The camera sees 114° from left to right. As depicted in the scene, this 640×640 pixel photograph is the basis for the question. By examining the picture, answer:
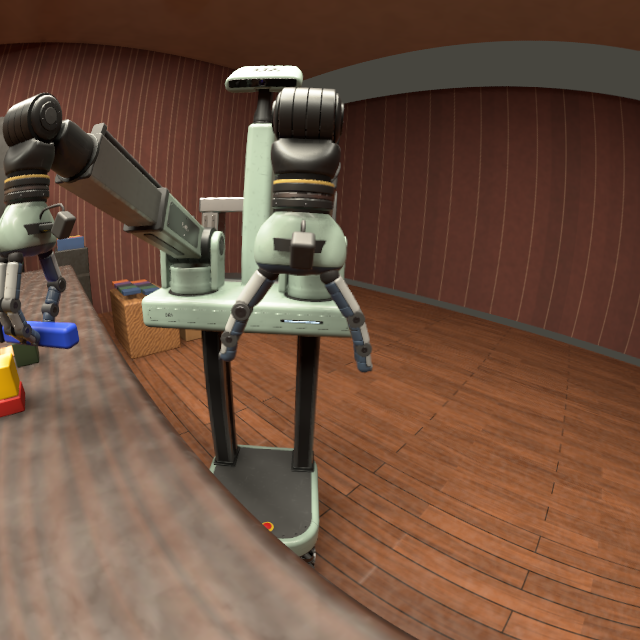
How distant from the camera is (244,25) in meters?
2.830

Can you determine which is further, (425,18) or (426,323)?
(426,323)

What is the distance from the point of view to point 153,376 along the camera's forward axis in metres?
2.446

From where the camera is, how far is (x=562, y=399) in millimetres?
2349

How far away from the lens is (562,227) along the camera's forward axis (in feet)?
13.015

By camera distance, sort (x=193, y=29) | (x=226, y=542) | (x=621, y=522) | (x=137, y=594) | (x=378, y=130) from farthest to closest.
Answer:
1. (x=378, y=130)
2. (x=193, y=29)
3. (x=621, y=522)
4. (x=226, y=542)
5. (x=137, y=594)

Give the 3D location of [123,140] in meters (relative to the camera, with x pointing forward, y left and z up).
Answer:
(3.405, 2.753, 2.515)

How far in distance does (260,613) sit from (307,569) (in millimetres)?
55

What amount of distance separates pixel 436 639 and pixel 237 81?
1.936 metres

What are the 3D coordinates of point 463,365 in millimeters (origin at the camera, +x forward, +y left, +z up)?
(3057, -1480, -469)

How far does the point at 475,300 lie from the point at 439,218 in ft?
5.425

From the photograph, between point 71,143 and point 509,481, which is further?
point 509,481

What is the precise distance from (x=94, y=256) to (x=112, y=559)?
4678 millimetres

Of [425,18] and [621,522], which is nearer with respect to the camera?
[621,522]

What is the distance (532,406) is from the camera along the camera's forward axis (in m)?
2.270

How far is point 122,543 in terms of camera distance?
18.3 cm

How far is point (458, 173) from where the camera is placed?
5.012m

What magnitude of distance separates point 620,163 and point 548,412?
4.295 m

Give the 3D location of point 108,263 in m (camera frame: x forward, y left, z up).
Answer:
(3.807, 2.995, 0.800)

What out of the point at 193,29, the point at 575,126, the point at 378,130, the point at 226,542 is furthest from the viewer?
the point at 378,130

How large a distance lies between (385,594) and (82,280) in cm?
288.8

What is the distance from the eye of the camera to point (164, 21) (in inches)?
95.56

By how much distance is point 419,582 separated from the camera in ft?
3.145
